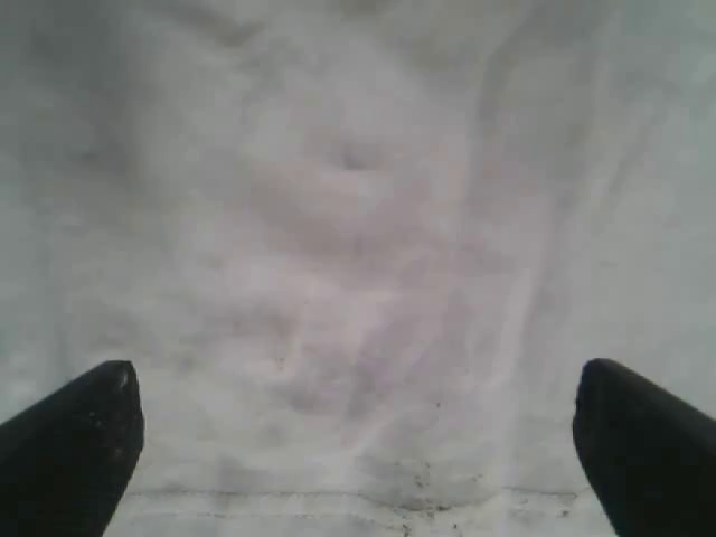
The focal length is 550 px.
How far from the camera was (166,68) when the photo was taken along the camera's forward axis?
13.8 centimetres

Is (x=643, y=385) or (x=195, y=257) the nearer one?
(x=643, y=385)

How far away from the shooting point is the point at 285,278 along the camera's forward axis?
0.499ft

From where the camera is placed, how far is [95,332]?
0.496ft

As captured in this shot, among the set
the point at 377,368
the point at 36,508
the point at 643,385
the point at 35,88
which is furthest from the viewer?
the point at 377,368

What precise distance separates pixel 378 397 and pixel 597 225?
3.13 inches

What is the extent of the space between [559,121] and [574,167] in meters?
0.01

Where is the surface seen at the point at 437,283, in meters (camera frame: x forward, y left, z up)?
(0.156, -0.023, -0.010)

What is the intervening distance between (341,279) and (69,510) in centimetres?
8.3

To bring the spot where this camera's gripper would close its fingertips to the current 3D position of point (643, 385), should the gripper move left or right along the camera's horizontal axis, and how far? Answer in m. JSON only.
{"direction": "right", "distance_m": 0.052}

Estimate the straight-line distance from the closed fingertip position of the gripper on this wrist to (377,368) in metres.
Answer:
0.04

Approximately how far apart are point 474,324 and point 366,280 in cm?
3.4

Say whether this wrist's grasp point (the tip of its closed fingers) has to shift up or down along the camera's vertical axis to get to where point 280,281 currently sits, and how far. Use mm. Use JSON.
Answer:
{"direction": "up", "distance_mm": 24}

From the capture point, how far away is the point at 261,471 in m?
0.16

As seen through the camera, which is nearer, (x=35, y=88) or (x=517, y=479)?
(x=35, y=88)

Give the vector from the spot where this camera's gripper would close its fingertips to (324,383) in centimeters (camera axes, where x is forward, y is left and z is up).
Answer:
(3.9, 1.0, -0.5)

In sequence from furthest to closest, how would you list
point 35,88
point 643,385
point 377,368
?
point 377,368, point 35,88, point 643,385

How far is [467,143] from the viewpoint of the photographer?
14.9 centimetres

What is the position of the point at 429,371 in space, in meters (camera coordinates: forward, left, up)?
(0.160, -0.021, -0.036)

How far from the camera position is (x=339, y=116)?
0.473ft

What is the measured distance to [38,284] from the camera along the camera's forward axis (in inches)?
5.81

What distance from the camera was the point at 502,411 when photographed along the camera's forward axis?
0.17m

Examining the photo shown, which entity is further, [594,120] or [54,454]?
[594,120]

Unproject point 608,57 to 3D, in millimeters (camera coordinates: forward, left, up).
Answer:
(144, -65, 49)

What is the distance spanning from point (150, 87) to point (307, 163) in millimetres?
43

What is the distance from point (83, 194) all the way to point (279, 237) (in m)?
0.05

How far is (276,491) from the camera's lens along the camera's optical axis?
6.47 inches
